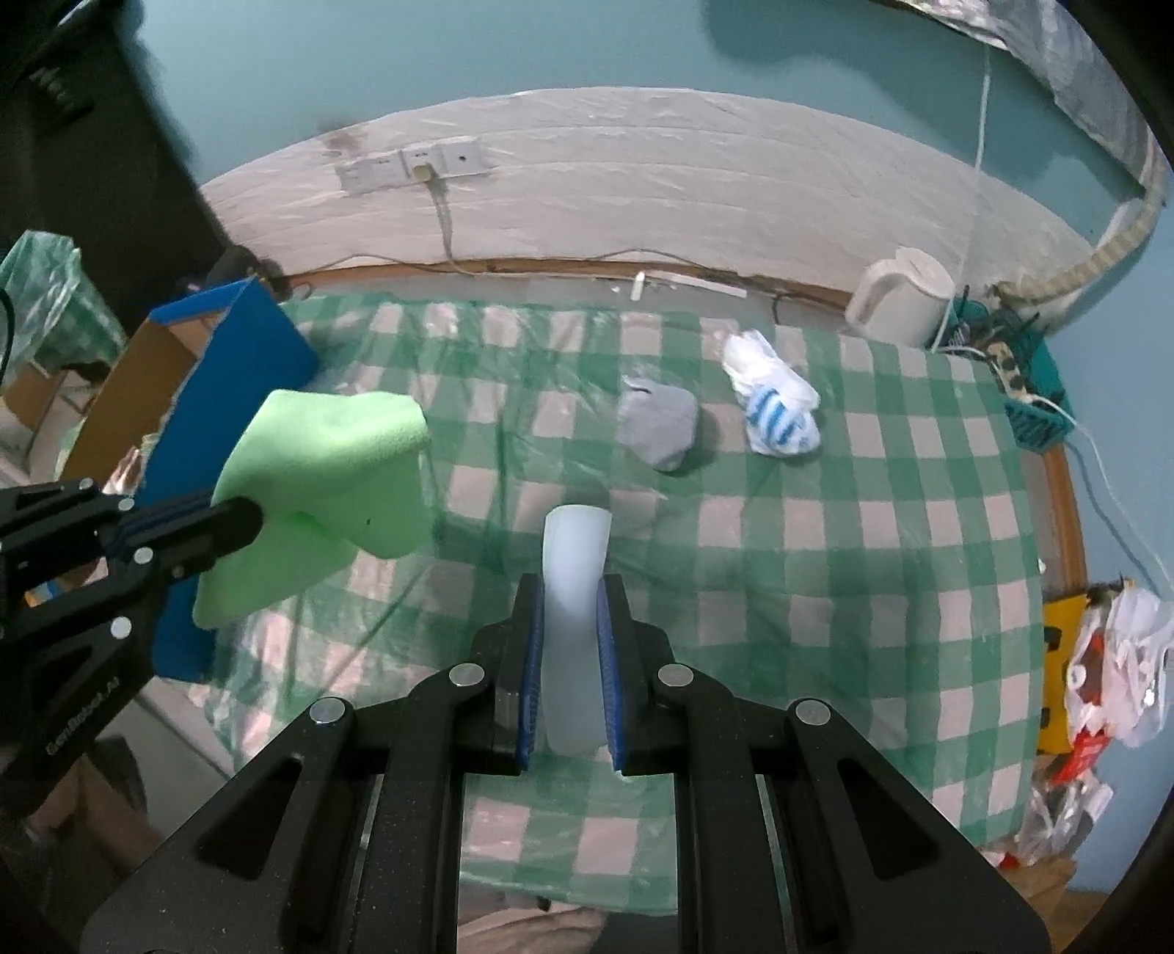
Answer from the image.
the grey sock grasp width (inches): 1.9
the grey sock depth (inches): 10.3
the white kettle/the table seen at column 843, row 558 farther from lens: white kettle
